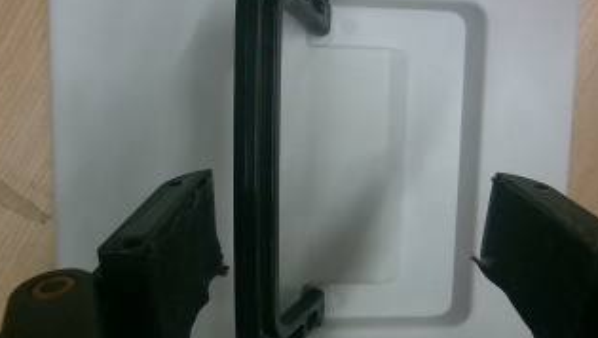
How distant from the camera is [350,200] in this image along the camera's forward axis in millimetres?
146

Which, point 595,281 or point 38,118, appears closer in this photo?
point 595,281

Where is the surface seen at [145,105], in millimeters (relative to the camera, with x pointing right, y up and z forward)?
(-53, 22, 144)

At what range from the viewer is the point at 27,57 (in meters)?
0.16

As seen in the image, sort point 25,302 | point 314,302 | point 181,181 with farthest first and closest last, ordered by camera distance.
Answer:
point 314,302 → point 181,181 → point 25,302

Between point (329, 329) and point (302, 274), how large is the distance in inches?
0.89

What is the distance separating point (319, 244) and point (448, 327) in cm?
5.8

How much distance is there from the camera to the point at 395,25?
0.14 meters

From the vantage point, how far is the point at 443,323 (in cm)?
14.8

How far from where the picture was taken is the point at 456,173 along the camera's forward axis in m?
0.15

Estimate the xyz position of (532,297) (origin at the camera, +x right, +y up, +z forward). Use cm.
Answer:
(4.8, -2.6, 8.1)

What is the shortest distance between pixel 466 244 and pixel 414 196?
26 millimetres

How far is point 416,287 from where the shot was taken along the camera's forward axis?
0.15m

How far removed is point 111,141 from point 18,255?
6.4 cm

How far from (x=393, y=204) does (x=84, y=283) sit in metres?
0.10

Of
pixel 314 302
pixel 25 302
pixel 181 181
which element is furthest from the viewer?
pixel 314 302

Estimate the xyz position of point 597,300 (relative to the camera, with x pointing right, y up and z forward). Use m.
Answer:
(0.051, -0.022, 0.067)

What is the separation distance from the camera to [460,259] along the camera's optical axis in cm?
14.8

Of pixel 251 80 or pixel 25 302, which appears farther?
pixel 251 80

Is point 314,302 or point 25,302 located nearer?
point 25,302

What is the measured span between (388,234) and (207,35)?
0.09 meters

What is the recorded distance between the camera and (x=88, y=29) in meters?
0.14

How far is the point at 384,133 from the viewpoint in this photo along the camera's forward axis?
5.74 inches
